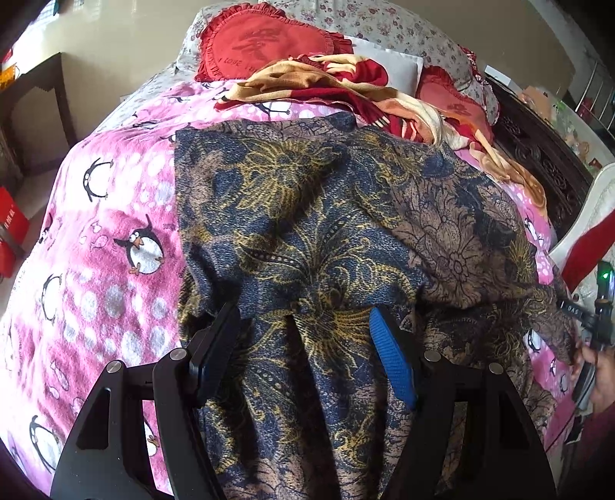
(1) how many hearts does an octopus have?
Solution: Three
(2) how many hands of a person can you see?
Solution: Just one, at the right edge
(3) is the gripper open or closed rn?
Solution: Looks open
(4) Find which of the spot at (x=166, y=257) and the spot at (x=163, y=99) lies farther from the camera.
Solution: The spot at (x=163, y=99).
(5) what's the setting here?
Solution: A bed in a bedroom, with a pink patterned blanket on it.
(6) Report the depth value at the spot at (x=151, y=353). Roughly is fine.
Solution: Looks like 0.13 metres.
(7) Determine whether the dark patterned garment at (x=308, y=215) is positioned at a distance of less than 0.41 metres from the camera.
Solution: Yes.
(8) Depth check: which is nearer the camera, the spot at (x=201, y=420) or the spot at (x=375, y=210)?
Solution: The spot at (x=201, y=420) is closest.
